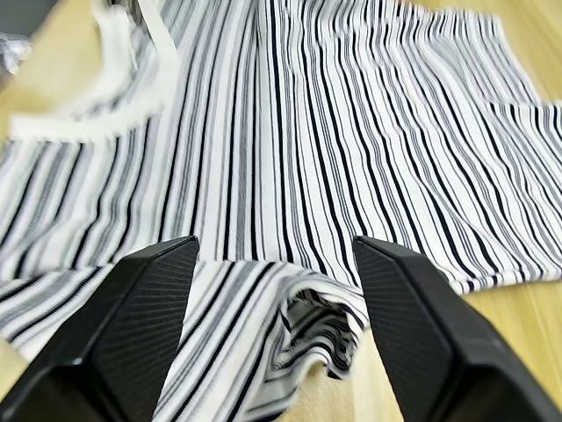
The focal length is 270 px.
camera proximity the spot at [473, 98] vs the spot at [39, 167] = spot at [39, 167]
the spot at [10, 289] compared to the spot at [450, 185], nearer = spot at [10, 289]
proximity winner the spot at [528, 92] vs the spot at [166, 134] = spot at [166, 134]
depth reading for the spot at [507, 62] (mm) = 279
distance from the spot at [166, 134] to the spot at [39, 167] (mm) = 73
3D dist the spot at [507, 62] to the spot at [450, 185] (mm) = 208
